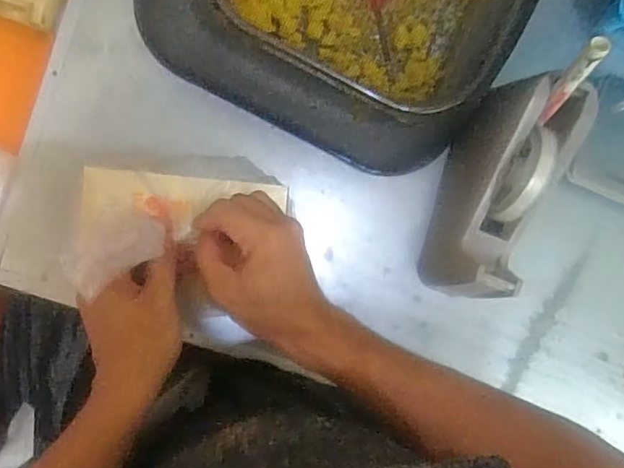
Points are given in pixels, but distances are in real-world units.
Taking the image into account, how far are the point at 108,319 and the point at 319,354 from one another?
0.157m

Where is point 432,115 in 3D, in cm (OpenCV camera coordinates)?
(11.4, -11.3, 54.9)

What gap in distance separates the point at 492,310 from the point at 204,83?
0.369 meters

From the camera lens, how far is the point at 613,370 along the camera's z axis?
61.5cm

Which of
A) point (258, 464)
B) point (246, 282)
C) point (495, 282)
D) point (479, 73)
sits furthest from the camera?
point (479, 73)

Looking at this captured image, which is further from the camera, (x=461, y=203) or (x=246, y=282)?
(x=461, y=203)

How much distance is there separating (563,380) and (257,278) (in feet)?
1.296

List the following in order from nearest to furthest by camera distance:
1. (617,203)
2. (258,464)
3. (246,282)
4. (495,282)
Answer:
(258,464), (246,282), (495,282), (617,203)

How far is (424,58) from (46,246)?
1.315ft

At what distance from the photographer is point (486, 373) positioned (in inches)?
22.95

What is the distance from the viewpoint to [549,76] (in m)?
0.483

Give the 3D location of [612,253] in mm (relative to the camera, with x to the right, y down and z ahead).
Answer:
(314, 23, 608)

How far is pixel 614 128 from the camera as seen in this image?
1.914 ft

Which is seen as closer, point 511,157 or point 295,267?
point 295,267

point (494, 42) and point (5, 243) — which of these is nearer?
point (5, 243)

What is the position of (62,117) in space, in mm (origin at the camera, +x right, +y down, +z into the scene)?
(-232, -108, 500)

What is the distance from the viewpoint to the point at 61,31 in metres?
0.500

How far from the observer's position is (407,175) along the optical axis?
0.564m

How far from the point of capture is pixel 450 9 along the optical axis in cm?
55.9

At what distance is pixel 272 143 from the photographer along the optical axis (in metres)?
0.543

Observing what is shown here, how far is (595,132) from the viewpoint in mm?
579

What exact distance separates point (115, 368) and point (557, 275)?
0.452 metres

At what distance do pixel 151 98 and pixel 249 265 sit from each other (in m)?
0.232
